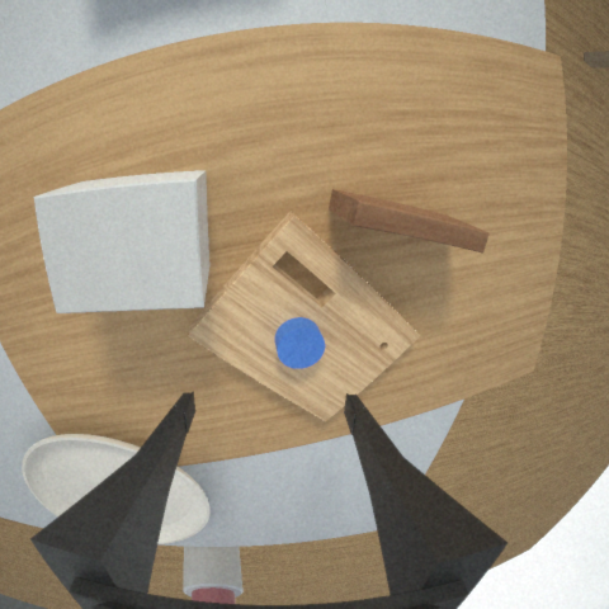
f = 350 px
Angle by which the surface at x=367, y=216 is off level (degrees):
0
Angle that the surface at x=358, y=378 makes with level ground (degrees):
0
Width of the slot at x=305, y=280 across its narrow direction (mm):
12
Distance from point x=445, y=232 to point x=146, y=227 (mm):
139
